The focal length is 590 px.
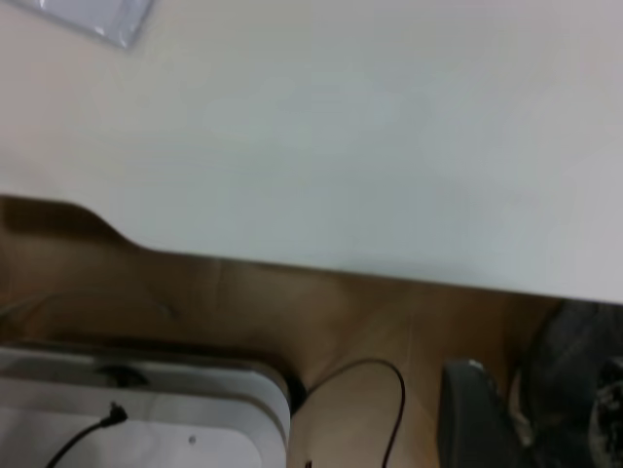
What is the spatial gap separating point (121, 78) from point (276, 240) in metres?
0.153

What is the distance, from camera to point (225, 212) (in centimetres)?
40.9

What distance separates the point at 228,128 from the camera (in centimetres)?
40.8

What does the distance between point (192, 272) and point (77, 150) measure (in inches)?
28.68

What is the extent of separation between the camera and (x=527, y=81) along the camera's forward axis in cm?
40.9

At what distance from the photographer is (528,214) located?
16.19 inches

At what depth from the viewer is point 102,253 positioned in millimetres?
1121

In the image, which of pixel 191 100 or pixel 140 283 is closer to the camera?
pixel 191 100

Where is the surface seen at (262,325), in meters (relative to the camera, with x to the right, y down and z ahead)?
(-0.083, 0.163, 1.121)

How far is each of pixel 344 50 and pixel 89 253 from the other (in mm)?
848

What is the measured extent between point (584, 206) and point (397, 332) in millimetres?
748

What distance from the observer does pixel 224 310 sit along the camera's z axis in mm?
1120

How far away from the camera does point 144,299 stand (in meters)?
1.118

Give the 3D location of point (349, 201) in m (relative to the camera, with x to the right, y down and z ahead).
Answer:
(0.030, -0.026, 0.409)

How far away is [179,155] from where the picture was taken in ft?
1.338

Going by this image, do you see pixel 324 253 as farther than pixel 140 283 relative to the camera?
No

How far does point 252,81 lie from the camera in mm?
408

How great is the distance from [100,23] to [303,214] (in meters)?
0.188

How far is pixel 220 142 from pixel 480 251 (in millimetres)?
194

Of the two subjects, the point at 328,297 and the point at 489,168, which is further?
the point at 328,297

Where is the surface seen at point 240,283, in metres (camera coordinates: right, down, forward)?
(-0.124, 0.084, 1.123)
